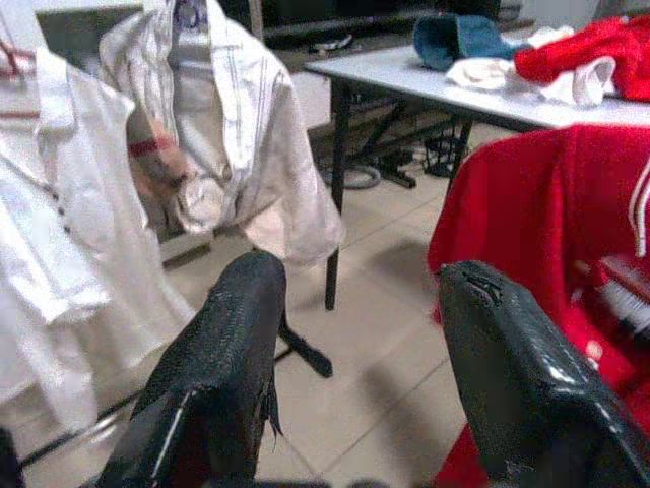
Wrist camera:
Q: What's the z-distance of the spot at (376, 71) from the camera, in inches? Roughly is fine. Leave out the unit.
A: 32
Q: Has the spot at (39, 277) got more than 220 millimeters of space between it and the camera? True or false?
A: true
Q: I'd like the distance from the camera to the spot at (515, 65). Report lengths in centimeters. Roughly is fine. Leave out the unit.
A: 68
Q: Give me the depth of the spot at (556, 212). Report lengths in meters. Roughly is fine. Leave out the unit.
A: 0.33
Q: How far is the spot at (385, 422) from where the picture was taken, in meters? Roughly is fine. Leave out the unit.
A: 0.93
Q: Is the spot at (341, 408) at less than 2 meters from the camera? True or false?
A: true
